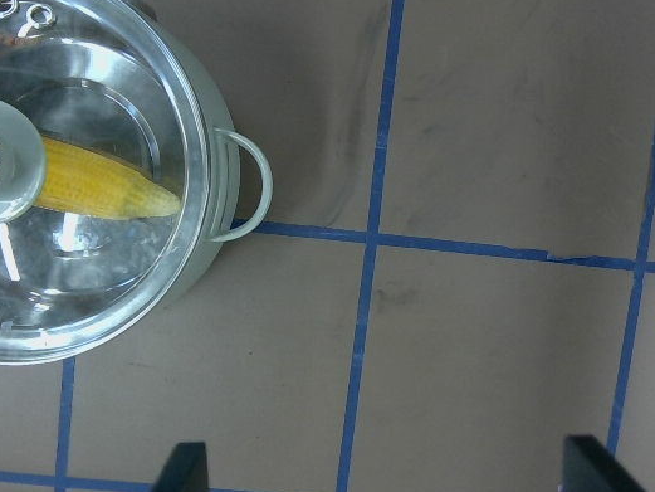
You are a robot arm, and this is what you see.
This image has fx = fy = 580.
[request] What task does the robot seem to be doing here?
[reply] Possibly handling a covered pot
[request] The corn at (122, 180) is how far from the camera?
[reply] Roughly 0.400 m
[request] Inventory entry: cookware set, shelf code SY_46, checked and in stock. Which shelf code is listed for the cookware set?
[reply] The cookware set is listed under shelf code SY_46.
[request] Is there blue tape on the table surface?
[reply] Yes, there is.
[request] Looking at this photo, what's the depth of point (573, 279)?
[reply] Roughly 0.497 m
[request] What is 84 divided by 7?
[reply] 84 divided by 7 is 12.
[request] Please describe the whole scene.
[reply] A pot with a clear lid sits at the upper left of a grayish-brown surface, and a yellow ear of corn shows through the lid. Blue tape lines form a grid across the surface. Two dark gripper tips show at the bottom edge.
